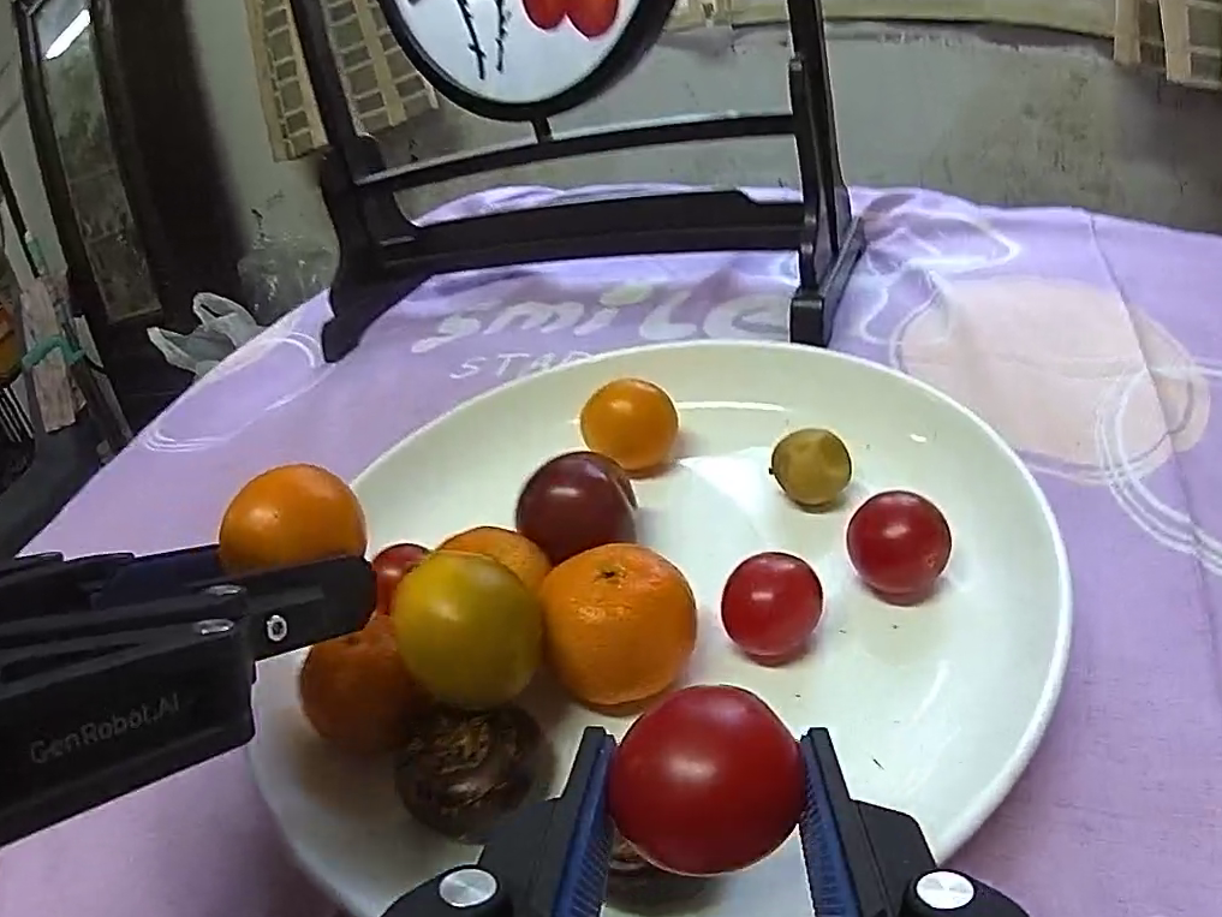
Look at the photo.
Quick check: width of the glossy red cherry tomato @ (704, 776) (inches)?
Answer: 1.2
